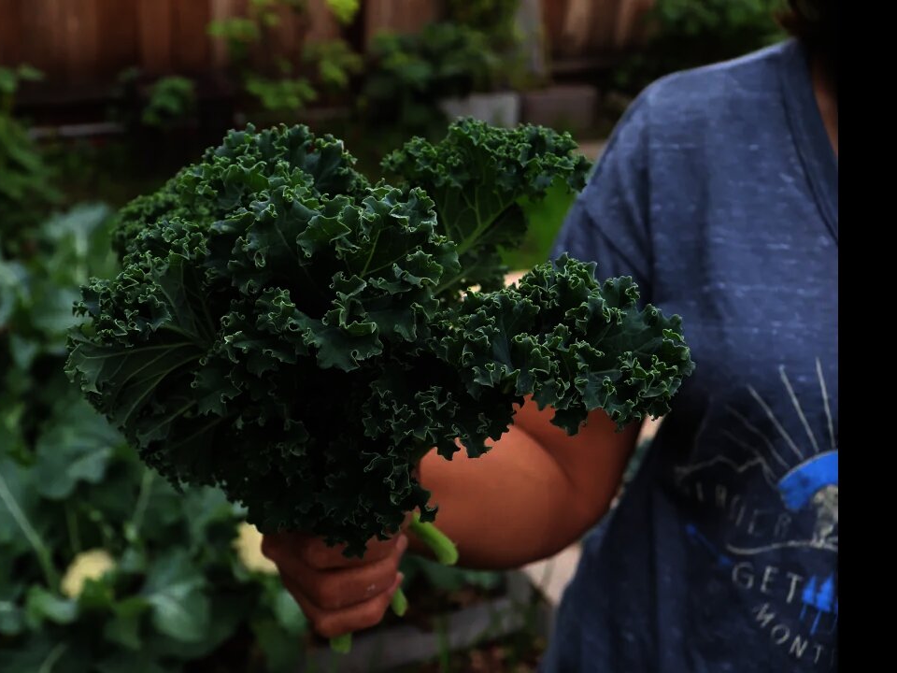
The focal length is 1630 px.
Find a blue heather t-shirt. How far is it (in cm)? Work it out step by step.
Position in the image: (748, 391)
Edge pixels: (710, 668), (739, 60)
Apparent span = sqrt((739 - 710)^2 + (668 - 60)^2) = 609 px
Actual span: about 46.0 cm
Depth = focal length * actual span / apparent span = 1630 * 46.0 / 609 = 123.1 cm
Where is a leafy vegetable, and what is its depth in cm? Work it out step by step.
Position in the image: (353, 322)
Edge pixels: (71, 346), (674, 318)
Apparent span = sqrt((674 - 71)^2 + (346 - 318)^2) = 604 px
Actual span: about 37.6 cm
Depth = focal length * actual span / apparent span = 1630 * 37.6 / 604 = 101.5 cm
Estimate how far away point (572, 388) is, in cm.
100.4
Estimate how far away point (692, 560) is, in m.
1.28
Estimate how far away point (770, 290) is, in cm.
119.4
